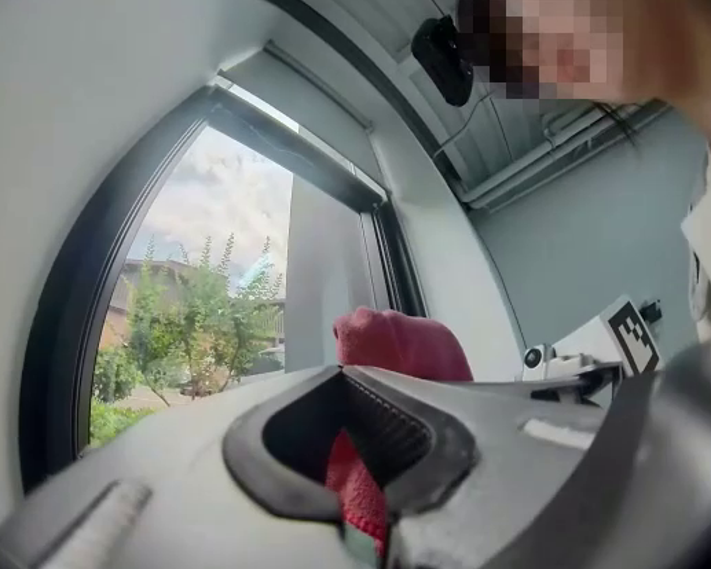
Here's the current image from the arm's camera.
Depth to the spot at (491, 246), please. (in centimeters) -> I'd say 187.8cm.
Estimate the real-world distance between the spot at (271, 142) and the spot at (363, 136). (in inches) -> Estimated: 28.5in.
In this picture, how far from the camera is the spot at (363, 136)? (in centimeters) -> That's 98.9cm.
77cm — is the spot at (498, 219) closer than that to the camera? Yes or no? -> no
